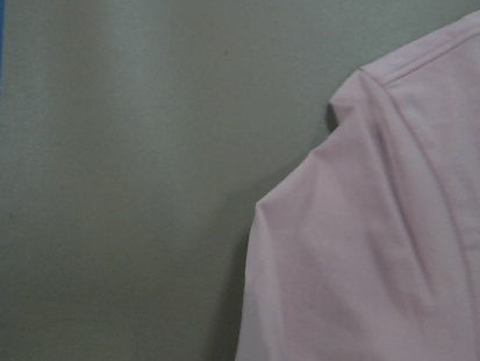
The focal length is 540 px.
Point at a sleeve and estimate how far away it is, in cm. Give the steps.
Position in the image: (356, 309)
Opposite edges: (250, 236), (457, 236)
Apparent size = 457 − 250 = 207 px
True size ≈ 10.1 cm
Distance from the camera = focal length × true size / apparent size = 540 × 10.1 / 207 = 26.3 cm
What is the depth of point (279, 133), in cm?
28.3
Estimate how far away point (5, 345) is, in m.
0.240
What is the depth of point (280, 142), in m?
0.281
